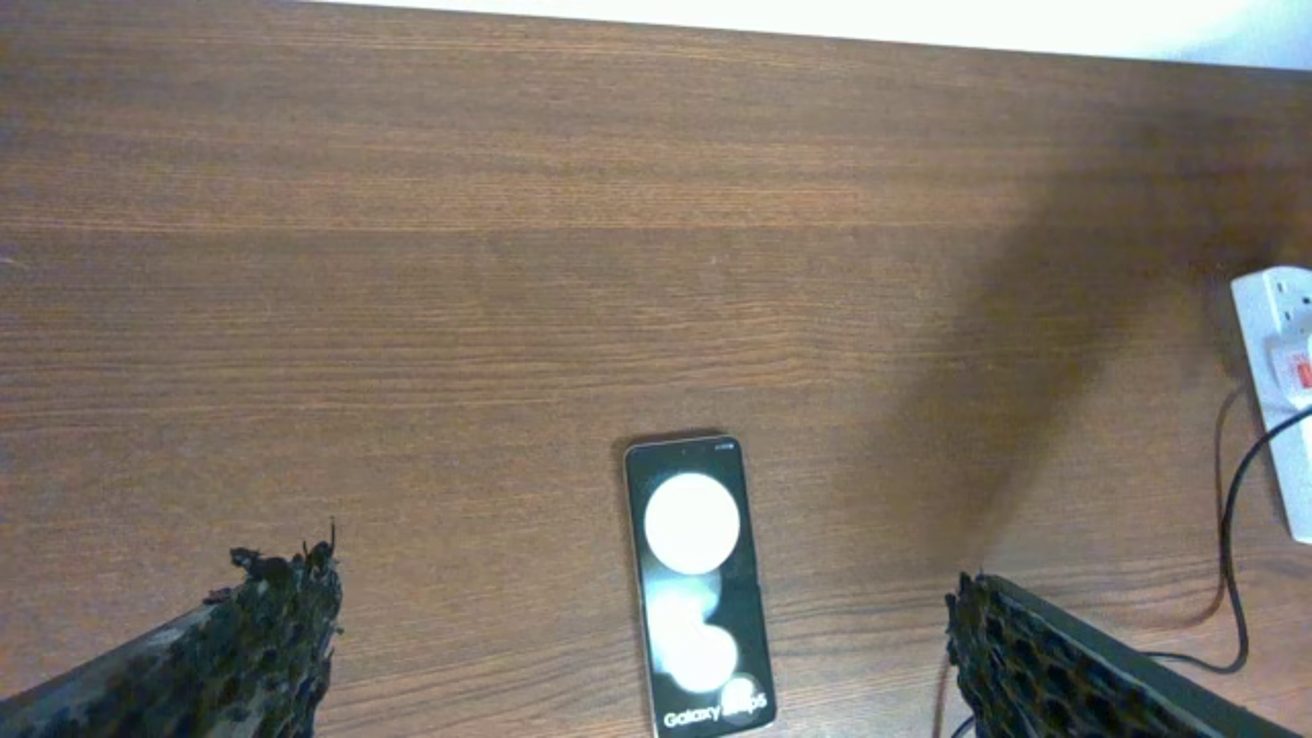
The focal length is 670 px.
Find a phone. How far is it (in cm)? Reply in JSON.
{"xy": [693, 546], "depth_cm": 38.3}
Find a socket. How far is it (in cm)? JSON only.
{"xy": [1274, 294], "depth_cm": 50.0}
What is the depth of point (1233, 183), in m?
0.551
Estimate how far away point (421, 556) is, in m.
0.355
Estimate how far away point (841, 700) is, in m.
0.391
